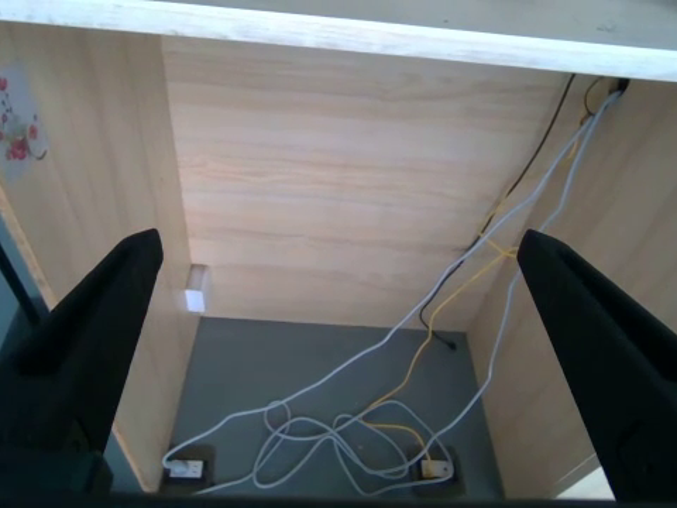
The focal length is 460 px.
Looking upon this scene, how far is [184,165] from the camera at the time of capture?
0.90 m

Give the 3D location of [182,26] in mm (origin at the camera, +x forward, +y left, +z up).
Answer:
(249, 82, 119)

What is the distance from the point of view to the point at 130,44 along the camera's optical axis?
0.62 metres

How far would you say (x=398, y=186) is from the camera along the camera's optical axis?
0.98 metres

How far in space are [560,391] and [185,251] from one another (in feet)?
2.61

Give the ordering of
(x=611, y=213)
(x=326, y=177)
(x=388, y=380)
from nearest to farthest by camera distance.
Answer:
1. (x=611, y=213)
2. (x=326, y=177)
3. (x=388, y=380)

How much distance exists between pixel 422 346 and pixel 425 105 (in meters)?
0.65

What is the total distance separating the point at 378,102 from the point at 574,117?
1.129 feet

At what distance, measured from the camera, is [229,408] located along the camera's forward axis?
1085 millimetres

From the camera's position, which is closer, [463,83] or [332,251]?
[463,83]

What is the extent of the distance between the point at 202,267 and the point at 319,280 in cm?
28.0

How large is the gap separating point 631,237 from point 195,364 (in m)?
0.93

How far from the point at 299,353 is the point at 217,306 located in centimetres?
24.0

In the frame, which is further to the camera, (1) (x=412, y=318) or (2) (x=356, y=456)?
(1) (x=412, y=318)

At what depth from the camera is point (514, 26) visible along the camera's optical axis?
0.886ft

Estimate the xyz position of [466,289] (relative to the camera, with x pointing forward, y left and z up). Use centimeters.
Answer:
(119.4, -31.1, -9.3)

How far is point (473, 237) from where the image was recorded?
3.549ft

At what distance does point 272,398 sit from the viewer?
3.663 ft

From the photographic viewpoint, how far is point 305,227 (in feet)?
3.41

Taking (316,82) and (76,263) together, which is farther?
(316,82)

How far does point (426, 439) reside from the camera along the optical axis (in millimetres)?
1116

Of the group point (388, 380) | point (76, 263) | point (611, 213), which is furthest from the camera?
point (388, 380)

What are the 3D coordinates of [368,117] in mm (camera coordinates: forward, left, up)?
(868, -53, 241)
